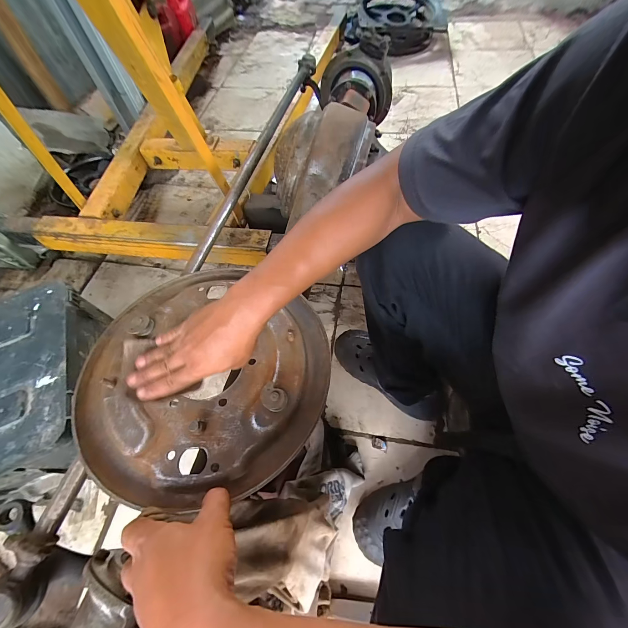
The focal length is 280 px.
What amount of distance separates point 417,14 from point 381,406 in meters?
1.323

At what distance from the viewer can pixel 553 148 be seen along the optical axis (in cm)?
18.1

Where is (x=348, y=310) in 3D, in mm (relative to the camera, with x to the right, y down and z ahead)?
(96, -11, 777)

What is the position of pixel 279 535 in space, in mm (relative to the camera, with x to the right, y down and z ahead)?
(-40, 256, 323)

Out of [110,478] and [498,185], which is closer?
[498,185]

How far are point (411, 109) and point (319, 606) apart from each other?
55.14 inches

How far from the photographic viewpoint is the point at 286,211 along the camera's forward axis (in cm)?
57.1

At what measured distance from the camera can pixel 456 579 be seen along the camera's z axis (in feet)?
0.741

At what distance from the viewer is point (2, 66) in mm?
932

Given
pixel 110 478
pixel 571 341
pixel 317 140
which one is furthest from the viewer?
pixel 317 140

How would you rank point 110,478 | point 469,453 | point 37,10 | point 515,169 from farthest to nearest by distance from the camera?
point 37,10 > point 469,453 > point 110,478 > point 515,169

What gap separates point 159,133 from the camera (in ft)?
3.118

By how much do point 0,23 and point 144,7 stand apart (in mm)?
654

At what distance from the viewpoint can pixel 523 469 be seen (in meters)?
0.286

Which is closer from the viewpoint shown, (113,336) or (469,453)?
(469,453)

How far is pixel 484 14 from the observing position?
1033mm

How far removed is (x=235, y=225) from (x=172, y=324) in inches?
18.39

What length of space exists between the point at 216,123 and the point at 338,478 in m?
1.424

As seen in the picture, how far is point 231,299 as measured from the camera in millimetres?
292

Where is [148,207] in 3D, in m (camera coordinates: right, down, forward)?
(-0.601, -0.387, 1.013)

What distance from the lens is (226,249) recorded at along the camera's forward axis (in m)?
0.717

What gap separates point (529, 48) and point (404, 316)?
4.277 ft

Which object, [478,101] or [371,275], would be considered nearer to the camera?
[478,101]
